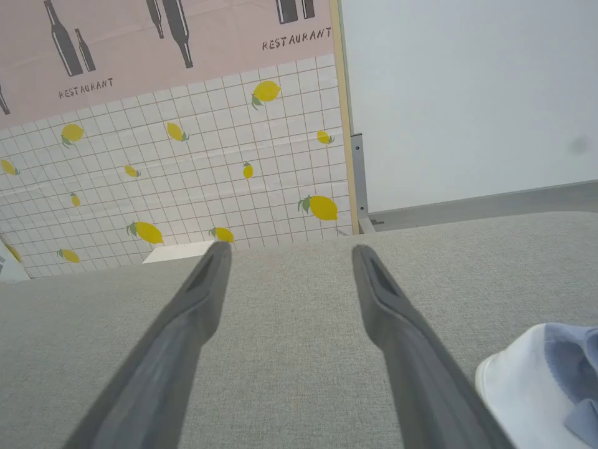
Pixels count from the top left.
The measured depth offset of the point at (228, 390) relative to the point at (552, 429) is 5 cm.
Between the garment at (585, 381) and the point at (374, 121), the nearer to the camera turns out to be the garment at (585, 381).
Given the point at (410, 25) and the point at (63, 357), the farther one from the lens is the point at (410, 25).
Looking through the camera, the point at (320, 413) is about 22 cm away.
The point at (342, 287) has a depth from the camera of 34 cm.
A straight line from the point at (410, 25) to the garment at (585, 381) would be 91 cm long.
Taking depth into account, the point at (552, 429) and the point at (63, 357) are 41 cm apart.
